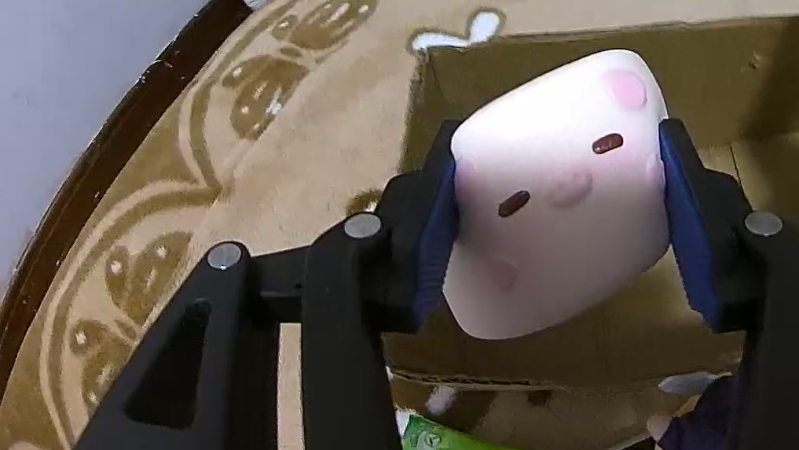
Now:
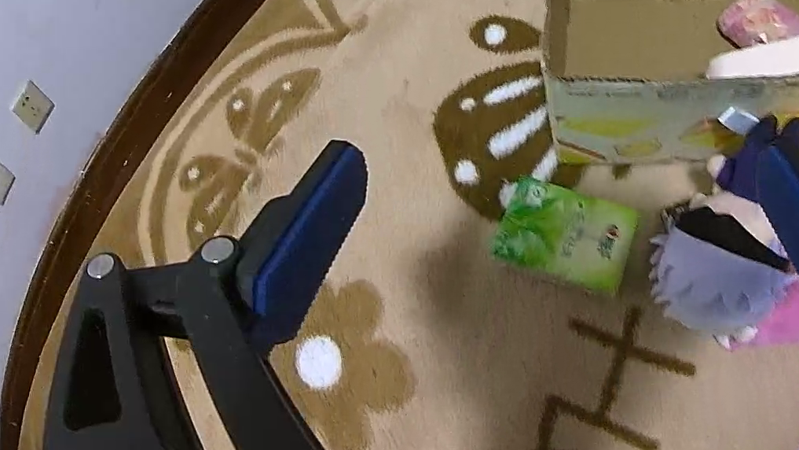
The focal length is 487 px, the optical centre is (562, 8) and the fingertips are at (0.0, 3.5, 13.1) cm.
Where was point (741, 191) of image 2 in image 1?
out of view
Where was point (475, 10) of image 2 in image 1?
[352, 182]
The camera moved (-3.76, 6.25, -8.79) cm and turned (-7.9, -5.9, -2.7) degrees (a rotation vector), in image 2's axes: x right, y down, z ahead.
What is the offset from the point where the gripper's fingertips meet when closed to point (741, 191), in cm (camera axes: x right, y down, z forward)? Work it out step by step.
In image 1: out of view, so can't triangulate
Depth by eye: about 21.2 cm
Right of the camera: about 8.7 cm
Down from the camera: about 8.9 cm
Offset = (right, down, depth) - fingertips = (8.7, 8.9, 21.2) - (0.0, 3.5, 13.1) = (8.7, 5.4, 8.1) cm
Between the fingers? no
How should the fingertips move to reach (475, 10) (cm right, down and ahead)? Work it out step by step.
In image 1: (352, 182)
Lens distortion: too large to triangulate
Depth by eye: about 38.8 cm
Right of the camera = (x - centre x) * depth / focal length = (475 - 562) * 38.8 / 487 = -6.9 cm
Down from the camera = (y - centre y) * depth / focal length = (10 - 8) * 38.8 / 487 = 0.2 cm
Offset = (right, down, depth) - fingertips = (-6.9, 0.2, 38.8) - (0.0, 3.5, 13.1) = (-6.9, -3.3, 25.7) cm
Between the fingers? no
